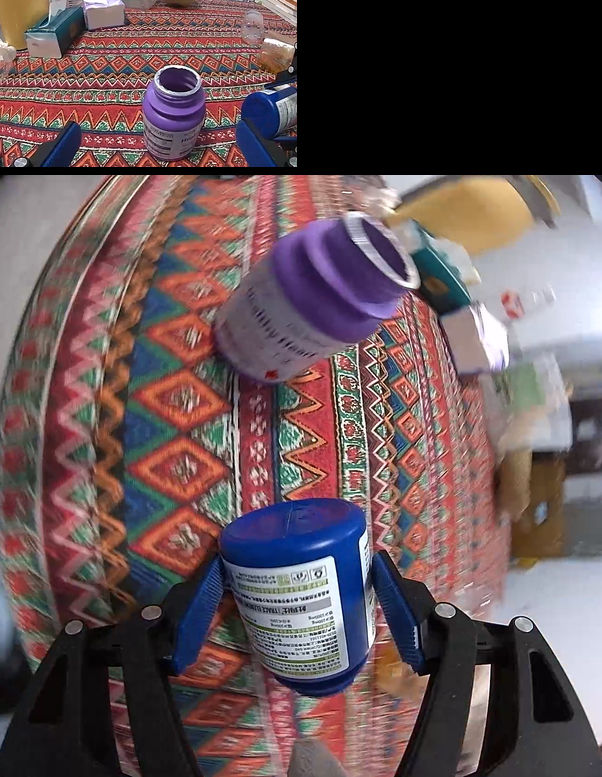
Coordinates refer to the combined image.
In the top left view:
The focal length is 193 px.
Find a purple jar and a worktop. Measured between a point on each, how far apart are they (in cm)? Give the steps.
Purple jar: pixel (174, 112), depth ~ 15.9 cm
Worktop: pixel (109, 83), depth ~ 31.0 cm
Gap across the image ~ 9.5 cm
Depth gap = 31.0 - 15.9 = 15.1 cm
Total distance = sqrt(gap across the image**2 + depth gap**2) = sqrt(9.5**2 + 15.1**2) = 17.8 cm
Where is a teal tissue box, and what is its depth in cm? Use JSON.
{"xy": [54, 36], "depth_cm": 32.9}
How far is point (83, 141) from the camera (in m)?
0.216
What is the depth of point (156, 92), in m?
0.163
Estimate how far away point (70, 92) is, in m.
0.286
